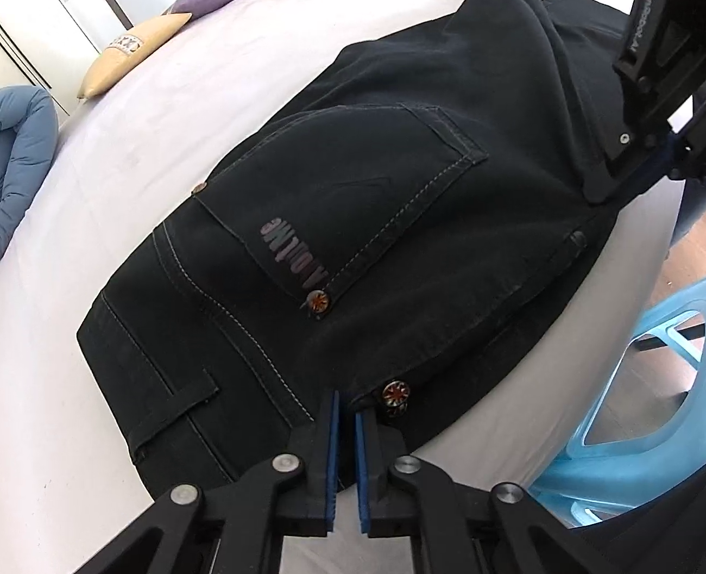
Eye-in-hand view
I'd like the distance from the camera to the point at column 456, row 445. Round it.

11 centimetres

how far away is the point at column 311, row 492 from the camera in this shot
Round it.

7 centimetres

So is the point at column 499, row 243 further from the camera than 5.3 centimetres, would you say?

yes

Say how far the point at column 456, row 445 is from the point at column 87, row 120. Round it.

96 centimetres

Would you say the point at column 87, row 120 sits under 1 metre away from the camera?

yes

